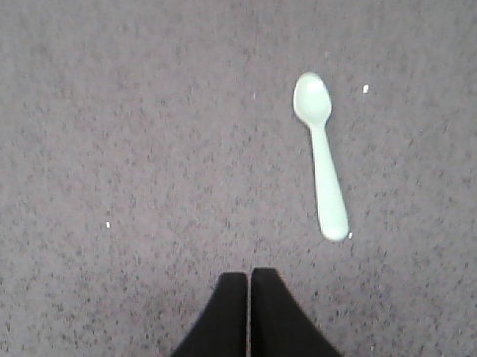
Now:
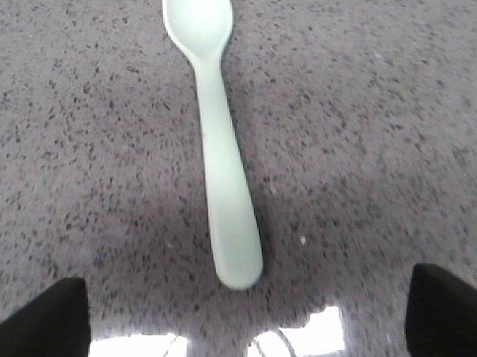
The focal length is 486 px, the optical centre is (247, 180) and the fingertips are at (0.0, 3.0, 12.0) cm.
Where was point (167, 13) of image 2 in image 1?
[296, 102]
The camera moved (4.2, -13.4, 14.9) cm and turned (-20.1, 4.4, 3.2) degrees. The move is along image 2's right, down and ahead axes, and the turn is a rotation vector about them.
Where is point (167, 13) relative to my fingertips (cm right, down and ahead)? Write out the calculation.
Match in image 1: (296, 102)
Lens distortion: small
Corrected for the turn = (296, 102) rotated by (20.1, -4.4, -3.2) degrees = (252, -93)
Parallax in y = -93 - 13 = -106 px
Pixels from centre = -93 - 180 = -273 px
Depth = (focal length * move down - pixels from centre * move ahead) / parallax = (486 * (-13.4) - (-273) * 14.9) / (-106) = (-6512.4 - (-4067.7)) / (-106) = -2444.7 / (-106) = 23.1 cm
Right of the camera = (x - centre x) * depth / focal length = (167 - 247) * 23.1 / 486 = -3.8 cm
Down from the camera = (y - centre y) * depth / focal length = (13 - 180) * 23.1 / 486 = -7.9 cm
Offset = (right, down, depth) - fingertips = (-3.8, -7.9, 23.1) - (0.0, 3.0, 12.0) = (-3.8, -10.9, 11.1) cm
Between the fingers? no
